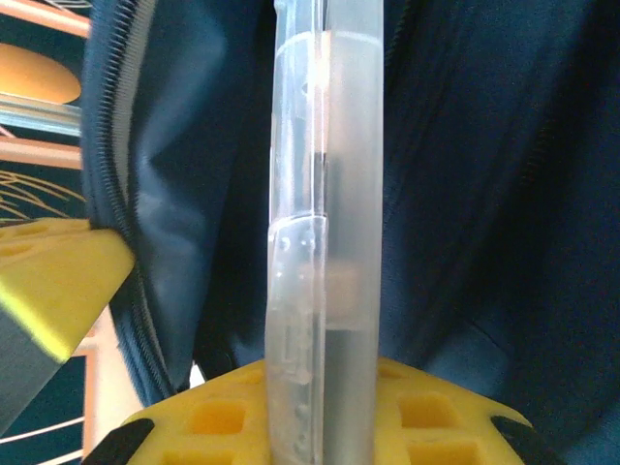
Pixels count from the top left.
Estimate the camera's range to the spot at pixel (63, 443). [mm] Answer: 635 millimeters
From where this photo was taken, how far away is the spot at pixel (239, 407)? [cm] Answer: 6.9 centimeters
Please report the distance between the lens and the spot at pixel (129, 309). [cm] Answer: 13.4 centimeters
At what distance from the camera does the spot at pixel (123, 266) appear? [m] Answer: 0.129 meters
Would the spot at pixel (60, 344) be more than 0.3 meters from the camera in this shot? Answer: nope
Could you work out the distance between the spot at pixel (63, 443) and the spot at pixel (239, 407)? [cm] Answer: 76.1 centimeters
